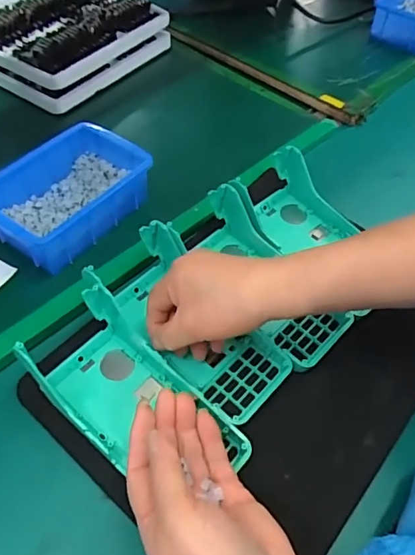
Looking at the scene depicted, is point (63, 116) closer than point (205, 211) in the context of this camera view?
No

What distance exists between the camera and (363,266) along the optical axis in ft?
1.03

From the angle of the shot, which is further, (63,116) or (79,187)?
(63,116)

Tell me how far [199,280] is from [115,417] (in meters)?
0.12

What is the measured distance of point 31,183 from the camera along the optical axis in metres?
0.47

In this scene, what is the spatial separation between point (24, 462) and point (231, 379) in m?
0.18

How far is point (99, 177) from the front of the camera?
1.577 ft

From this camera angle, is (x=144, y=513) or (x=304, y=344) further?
(x=304, y=344)

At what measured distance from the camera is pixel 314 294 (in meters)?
0.32

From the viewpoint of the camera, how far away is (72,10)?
2.139 ft

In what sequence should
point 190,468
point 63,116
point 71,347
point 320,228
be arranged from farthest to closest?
point 63,116
point 320,228
point 71,347
point 190,468

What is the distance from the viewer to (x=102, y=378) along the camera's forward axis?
0.37m

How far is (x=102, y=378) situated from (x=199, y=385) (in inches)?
3.03

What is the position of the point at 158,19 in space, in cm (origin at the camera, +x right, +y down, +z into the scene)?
(-6.7, -35.2, 64.8)

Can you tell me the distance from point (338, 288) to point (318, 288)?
0.01 m

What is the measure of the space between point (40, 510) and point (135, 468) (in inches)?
5.25

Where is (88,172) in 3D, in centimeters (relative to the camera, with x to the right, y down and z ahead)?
(-12.3, -10.8, 48.8)

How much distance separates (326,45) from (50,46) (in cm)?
40.2

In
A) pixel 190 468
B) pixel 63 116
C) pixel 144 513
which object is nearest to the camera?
pixel 144 513

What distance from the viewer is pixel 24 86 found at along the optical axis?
57.5 cm

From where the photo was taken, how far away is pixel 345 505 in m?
0.34

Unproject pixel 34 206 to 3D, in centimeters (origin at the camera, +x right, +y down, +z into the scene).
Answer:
(-16.8, -6.9, 46.0)

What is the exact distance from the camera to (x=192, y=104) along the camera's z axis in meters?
0.64
